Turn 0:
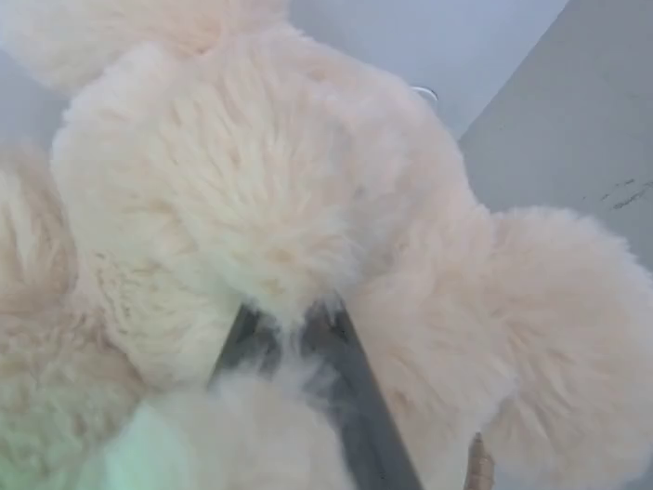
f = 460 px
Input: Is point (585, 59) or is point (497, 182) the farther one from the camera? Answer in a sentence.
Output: Point (585, 59) is further.
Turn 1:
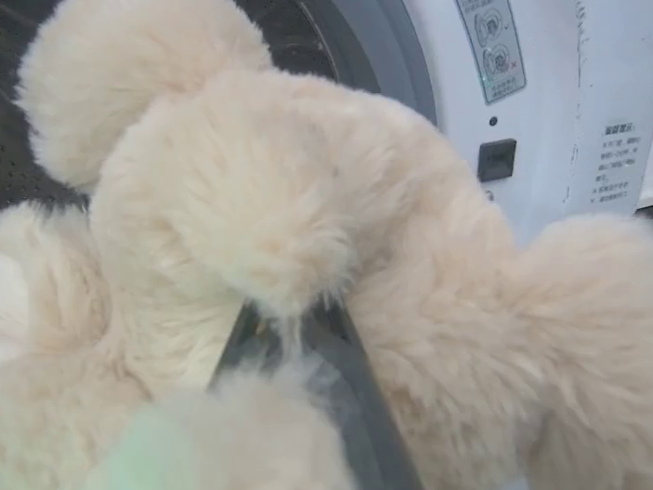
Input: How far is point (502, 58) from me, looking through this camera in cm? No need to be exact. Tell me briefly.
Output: Around 23 centimeters.
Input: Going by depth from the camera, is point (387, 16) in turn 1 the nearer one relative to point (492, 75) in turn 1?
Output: yes
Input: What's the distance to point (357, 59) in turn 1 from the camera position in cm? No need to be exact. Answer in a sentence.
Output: It's roughly 21 centimeters from the lens.
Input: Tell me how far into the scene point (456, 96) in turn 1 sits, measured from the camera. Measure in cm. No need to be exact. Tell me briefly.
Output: Close to 23 centimeters.
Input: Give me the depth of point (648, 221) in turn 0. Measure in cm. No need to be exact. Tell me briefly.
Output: Somewhere near 47 centimeters.
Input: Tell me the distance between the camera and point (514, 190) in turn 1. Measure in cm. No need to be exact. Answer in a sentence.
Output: Its depth is about 27 centimeters.
